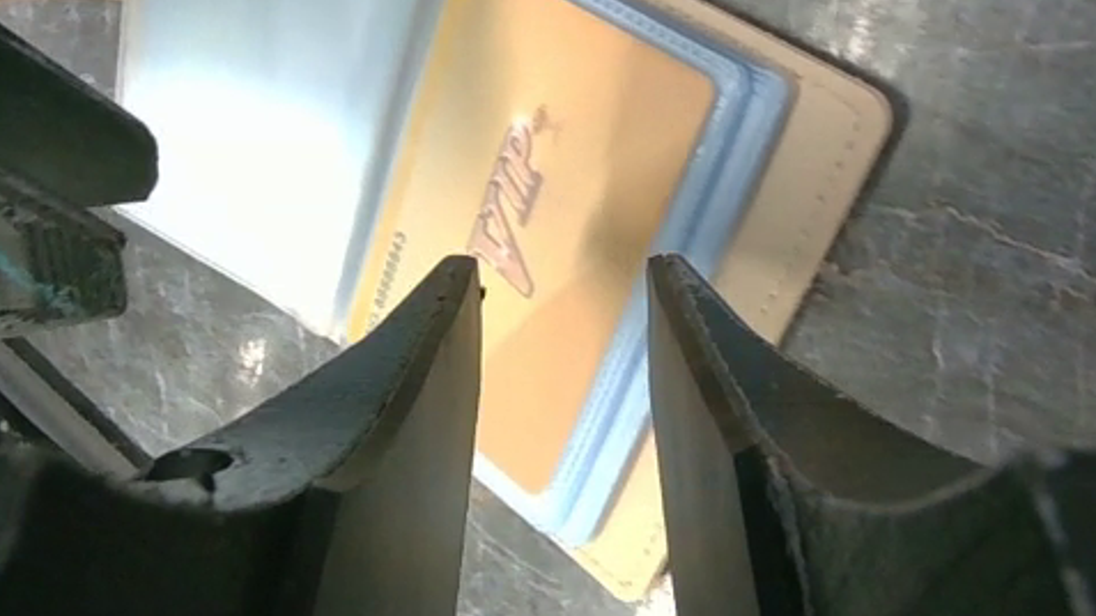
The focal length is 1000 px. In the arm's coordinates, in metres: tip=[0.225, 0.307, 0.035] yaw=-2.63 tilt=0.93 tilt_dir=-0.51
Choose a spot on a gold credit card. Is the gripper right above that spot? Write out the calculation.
Gold credit card: pixel (559, 111)
Spot straight below the gripper: (623, 255)
Offset right in the image ≈ -0.012 m
Offset up in the image ≈ 0.023 m
Image right, in the arm's axes = (cos(yaw), sin(yaw)) = (cos(-2.63), sin(-2.63)) = (-0.872, -0.490)
Image up, in the arm's axes = (-sin(yaw), cos(yaw)) = (0.490, -0.872)
Move = offset right × image right + offset up × image up = -0.012 × (-0.872, -0.490) + 0.023 × (0.490, -0.872) = (0.022, -0.014) m
Goal = tip + move = (0.225, 0.307) + (0.022, -0.014) = (0.247, 0.293) m
Length of the move = √(0.022² + (-0.014)²) = 0.026 m
Lined up (within 0.02 m)? 0.026 ≥ 0.02, so no
